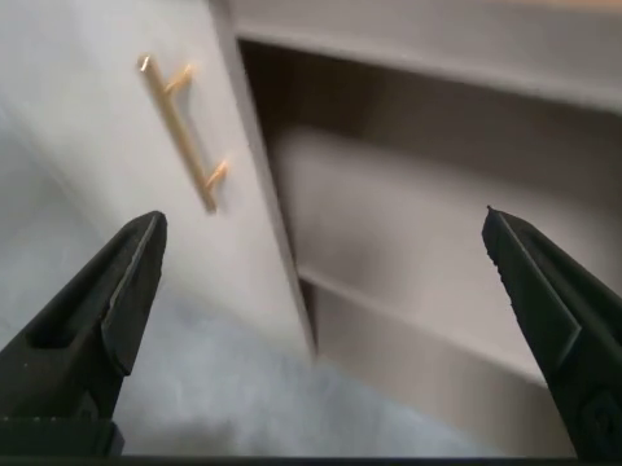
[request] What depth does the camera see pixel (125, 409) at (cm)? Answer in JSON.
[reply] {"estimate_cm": 85.0}
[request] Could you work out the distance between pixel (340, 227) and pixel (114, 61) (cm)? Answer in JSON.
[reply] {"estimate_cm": 30.4}
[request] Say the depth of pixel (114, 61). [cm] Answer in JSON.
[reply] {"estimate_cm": 33.1}
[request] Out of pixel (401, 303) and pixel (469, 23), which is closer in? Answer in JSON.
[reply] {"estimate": "pixel (469, 23)"}
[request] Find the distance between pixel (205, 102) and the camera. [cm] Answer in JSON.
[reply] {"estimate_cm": 31.1}
